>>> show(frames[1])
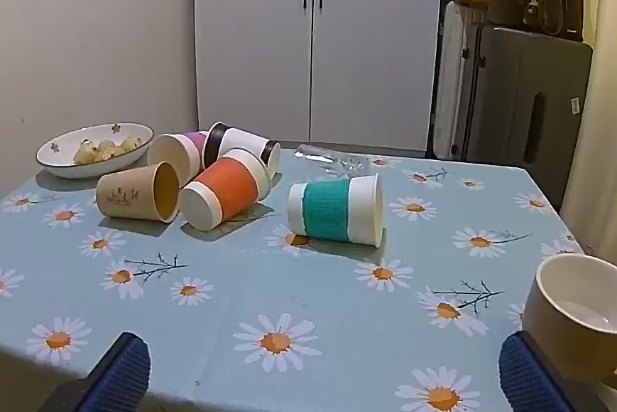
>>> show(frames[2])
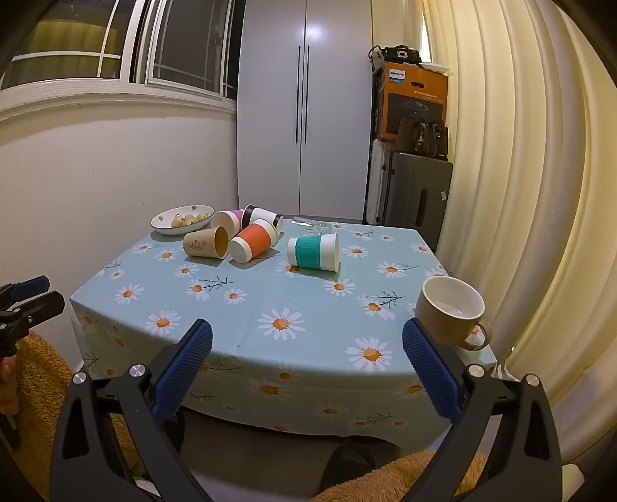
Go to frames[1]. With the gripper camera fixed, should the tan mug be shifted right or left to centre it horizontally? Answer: left
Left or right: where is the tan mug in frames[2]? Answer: right
